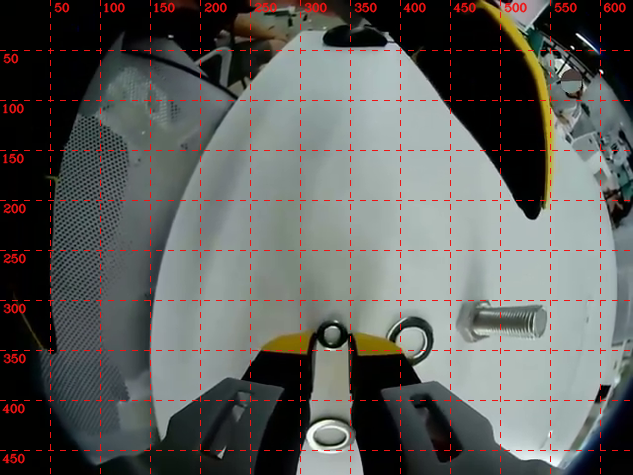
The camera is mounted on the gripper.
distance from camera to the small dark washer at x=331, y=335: 120 mm
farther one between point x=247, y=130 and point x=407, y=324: point x=247, y=130
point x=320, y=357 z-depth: 116 mm
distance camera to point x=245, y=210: 144 mm
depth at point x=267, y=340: 119 mm
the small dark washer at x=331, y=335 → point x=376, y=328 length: 28 mm
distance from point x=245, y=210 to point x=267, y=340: 91 mm
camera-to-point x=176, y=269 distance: 132 mm
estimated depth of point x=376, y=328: 121 mm
